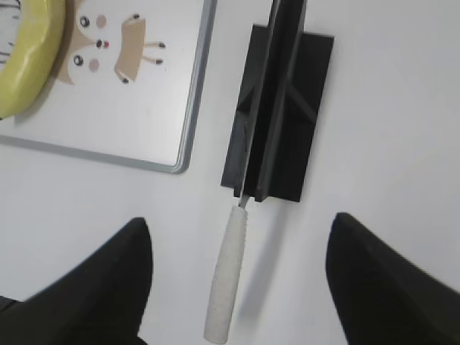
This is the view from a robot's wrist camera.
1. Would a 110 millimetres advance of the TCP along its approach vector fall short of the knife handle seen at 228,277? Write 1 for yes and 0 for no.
0
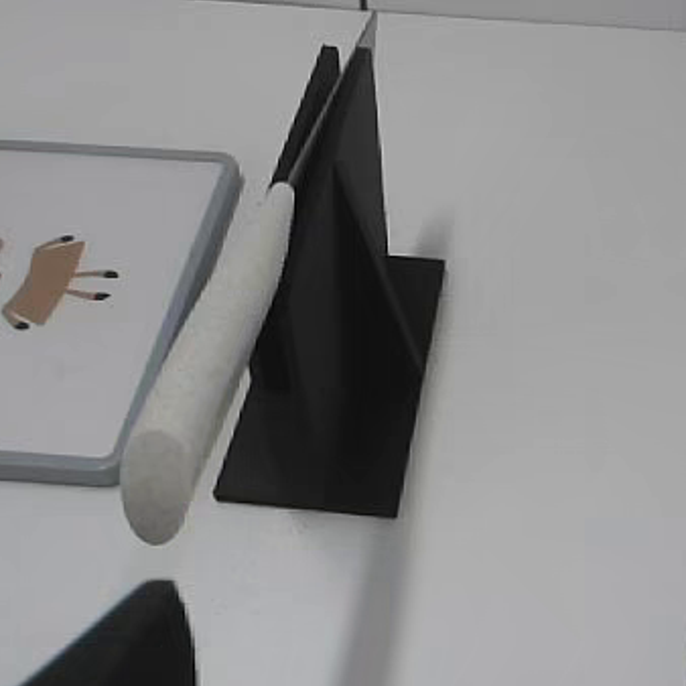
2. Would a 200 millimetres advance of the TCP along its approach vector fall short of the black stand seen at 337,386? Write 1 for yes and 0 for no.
1
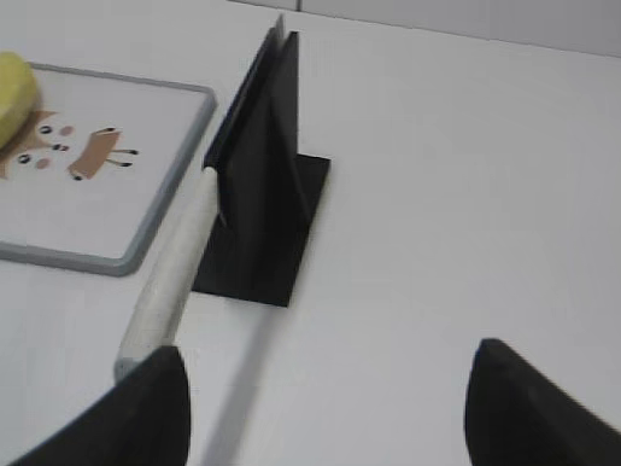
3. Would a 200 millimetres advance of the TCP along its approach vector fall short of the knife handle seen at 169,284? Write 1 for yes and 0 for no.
0
